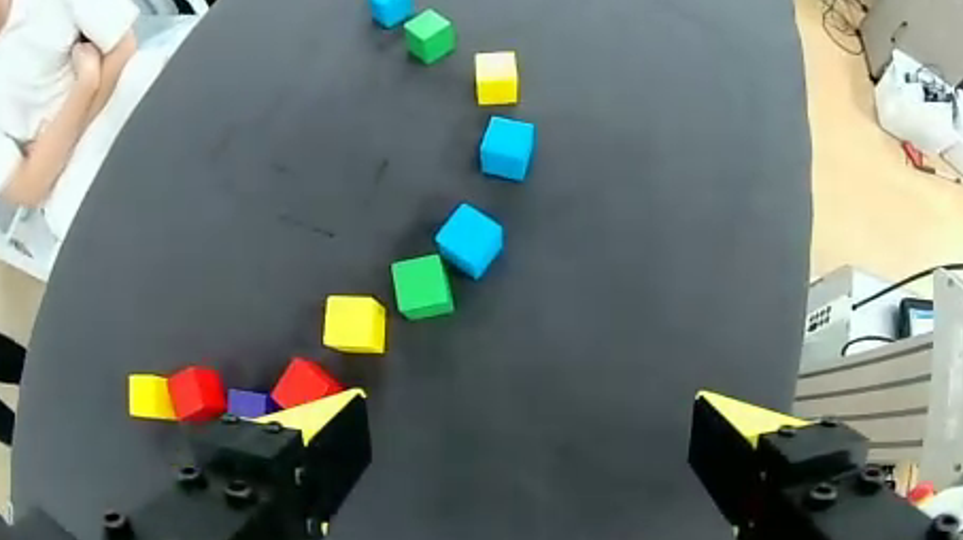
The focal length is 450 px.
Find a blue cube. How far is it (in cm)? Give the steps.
Position in the image: (472, 237)
Endpoints: (447, 222), (493, 258)
Size in pixels = √((493 - 447)² + (258 - 222)²) = 58 px
Real size ≈ 3.5 cm
Distance from the camera = focal length · real size / size in pixels = 450 · 3.5 / 58 = 27.2 cm
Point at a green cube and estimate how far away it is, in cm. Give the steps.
Position in the image: (419, 279)
Endpoints: (396, 293), (446, 283)
Size in pixels = √((446 - 396)² + (293 - 283)²) = 51 px
Real size ≈ 3.1 cm
Distance from the camera = focal length · real size / size in pixels = 450 · 3.1 / 51 = 27.4 cm
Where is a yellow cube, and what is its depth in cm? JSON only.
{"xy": [353, 319], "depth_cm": 24.5}
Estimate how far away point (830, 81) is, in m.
1.395
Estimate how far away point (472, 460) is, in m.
0.244
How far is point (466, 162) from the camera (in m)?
0.321
